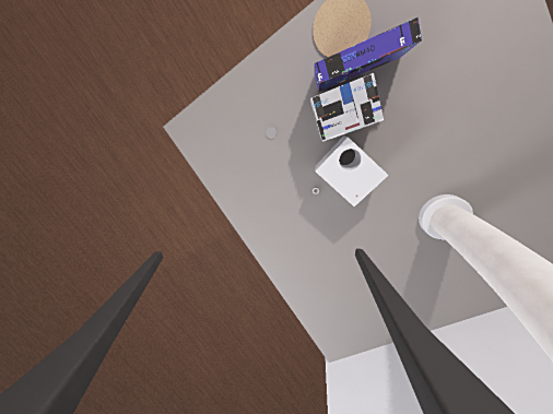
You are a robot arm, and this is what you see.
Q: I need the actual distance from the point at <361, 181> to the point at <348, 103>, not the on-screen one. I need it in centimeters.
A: 13
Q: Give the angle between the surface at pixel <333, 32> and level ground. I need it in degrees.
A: 0
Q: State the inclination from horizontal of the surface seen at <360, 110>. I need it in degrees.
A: 0
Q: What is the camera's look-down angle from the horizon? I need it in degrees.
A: 70
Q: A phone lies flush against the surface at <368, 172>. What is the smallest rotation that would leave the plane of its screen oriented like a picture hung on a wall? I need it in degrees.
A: 90
